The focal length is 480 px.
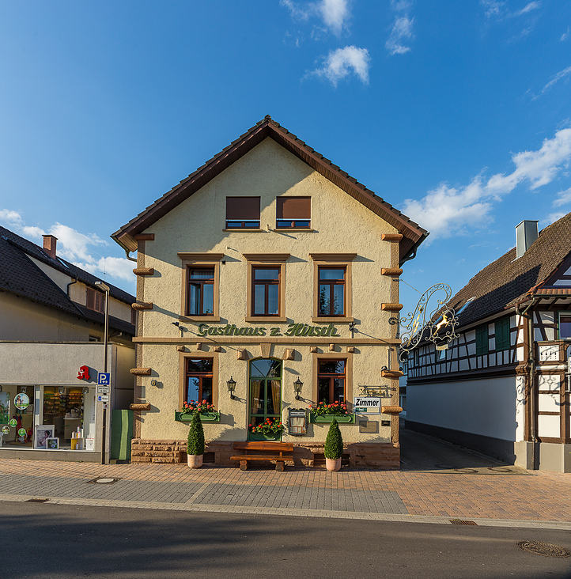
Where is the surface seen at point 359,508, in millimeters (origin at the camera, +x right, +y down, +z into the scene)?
(1651, 4899, 10742)

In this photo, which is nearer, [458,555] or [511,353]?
[458,555]

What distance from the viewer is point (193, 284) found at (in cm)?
1655

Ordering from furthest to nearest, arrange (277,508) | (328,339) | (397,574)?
(328,339)
(277,508)
(397,574)

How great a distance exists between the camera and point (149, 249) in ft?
54.4

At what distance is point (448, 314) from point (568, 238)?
7492 millimetres

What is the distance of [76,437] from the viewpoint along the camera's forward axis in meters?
16.2

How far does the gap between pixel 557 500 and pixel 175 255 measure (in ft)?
43.2

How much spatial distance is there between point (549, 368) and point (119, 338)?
668 inches

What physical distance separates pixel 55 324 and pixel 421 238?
1655 centimetres

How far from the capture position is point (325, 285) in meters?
16.4

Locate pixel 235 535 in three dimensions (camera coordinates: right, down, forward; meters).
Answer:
(-0.90, 4.43, 8.65)

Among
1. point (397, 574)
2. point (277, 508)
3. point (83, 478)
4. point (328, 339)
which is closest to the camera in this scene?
point (397, 574)

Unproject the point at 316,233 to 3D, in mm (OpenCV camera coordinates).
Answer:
(1065, -1901, 16406)

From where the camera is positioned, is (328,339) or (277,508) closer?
(277,508)

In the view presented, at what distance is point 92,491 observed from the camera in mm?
11992

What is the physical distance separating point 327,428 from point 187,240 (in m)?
7.84

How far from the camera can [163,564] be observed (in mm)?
7047

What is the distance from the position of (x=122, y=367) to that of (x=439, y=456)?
12282mm

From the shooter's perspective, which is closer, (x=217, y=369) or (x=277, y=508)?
(x=277, y=508)

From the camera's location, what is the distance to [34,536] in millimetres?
8258

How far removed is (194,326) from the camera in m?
16.2

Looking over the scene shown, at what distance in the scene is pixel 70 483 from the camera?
12828mm
